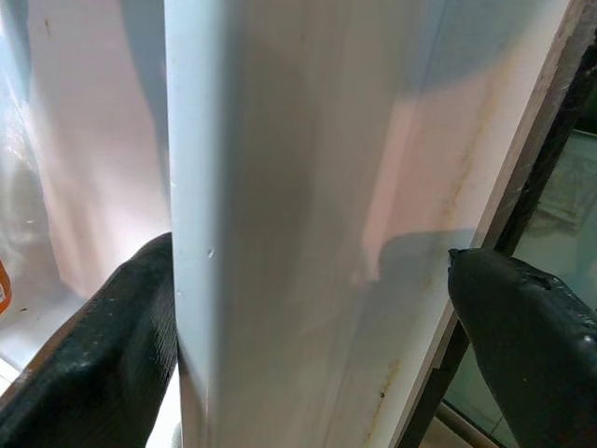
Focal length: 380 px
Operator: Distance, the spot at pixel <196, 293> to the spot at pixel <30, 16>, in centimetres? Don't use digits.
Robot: nineteen centimetres
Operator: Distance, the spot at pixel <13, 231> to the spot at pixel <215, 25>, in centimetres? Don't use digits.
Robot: twenty-six centimetres
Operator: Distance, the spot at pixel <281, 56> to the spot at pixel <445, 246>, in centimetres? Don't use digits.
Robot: eight centimetres
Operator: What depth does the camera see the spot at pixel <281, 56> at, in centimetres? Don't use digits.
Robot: six centimetres
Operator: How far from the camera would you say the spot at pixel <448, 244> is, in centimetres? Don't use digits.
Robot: eleven centimetres
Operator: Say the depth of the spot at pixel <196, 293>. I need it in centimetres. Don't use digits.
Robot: seven centimetres
